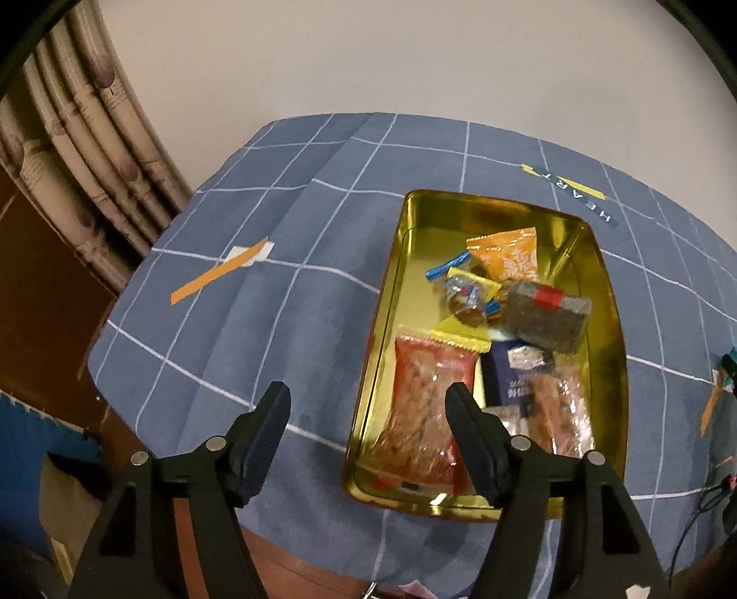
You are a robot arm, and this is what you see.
What's the range from the camera to the point at (271, 499), in m? Format: JSON
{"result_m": 0.163}
which is deeper the point at (483, 314) or the point at (552, 440)
Format: JSON
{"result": "point at (483, 314)"}
What's the distance to the point at (347, 136) from the camera position, in m? Format: JSON
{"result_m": 0.391}
